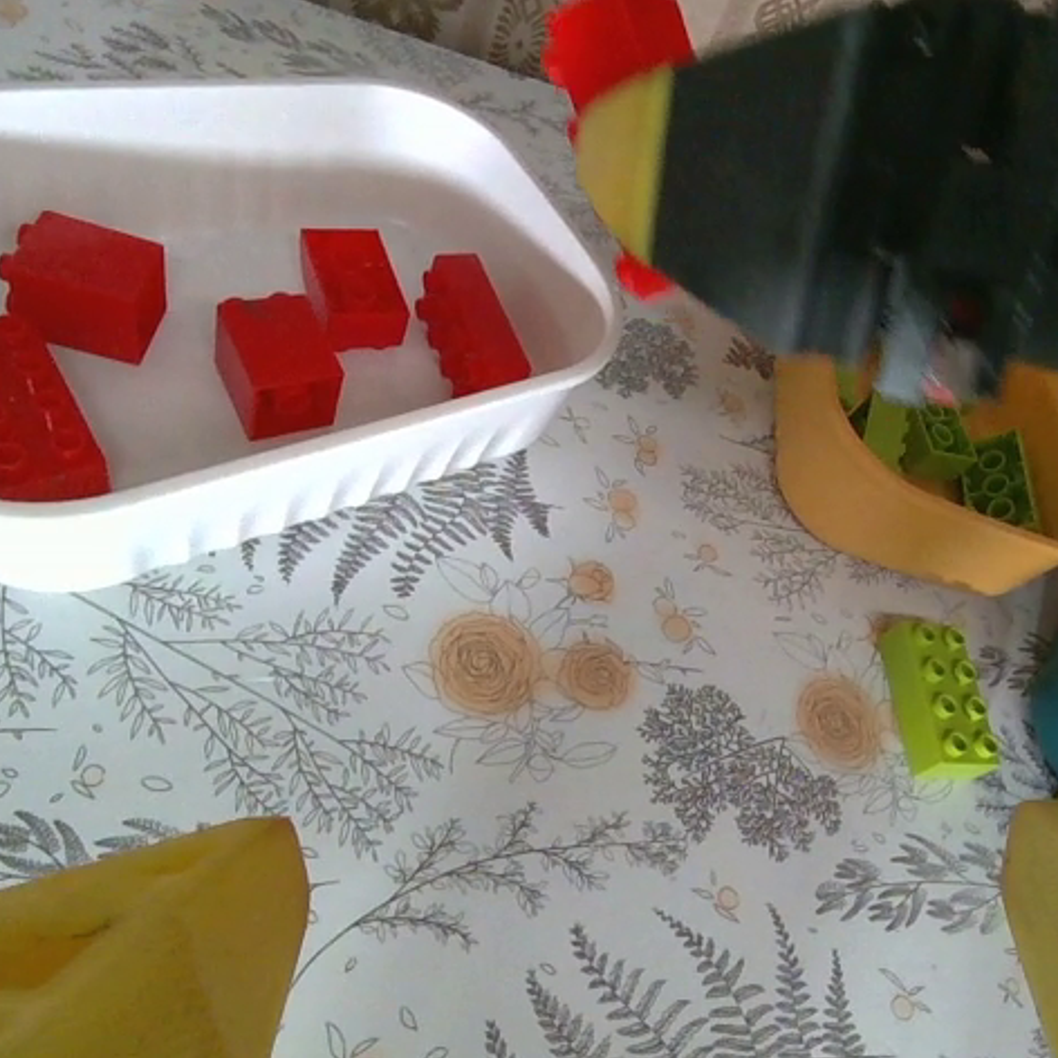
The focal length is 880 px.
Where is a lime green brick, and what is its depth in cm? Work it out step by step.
Pixel: (940, 711)
Edge pixels: (915, 619), (960, 779)
Apparent size = sqrt((960 - 915)^2 + (779 - 619)^2) = 166 px
Actual size: about 6.7 cm
Distance from the camera = focal length * actual size / apparent size = 880 * 6.7 / 166 = 35.5 cm
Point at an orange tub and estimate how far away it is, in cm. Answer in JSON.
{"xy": [870, 512], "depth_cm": 36.9}
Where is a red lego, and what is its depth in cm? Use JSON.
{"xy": [34, 449], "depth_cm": 26.3}
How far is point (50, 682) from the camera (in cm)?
25.2
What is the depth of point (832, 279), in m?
0.147
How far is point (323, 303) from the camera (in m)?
0.336
